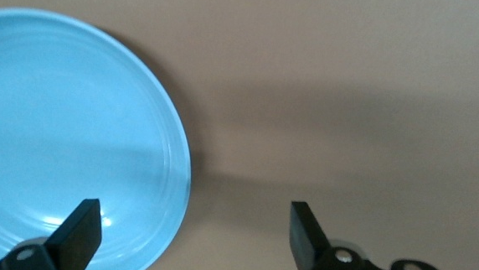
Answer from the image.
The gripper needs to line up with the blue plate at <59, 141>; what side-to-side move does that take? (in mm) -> 100 millimetres left
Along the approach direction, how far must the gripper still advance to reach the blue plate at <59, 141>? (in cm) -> ~6.3 centimetres
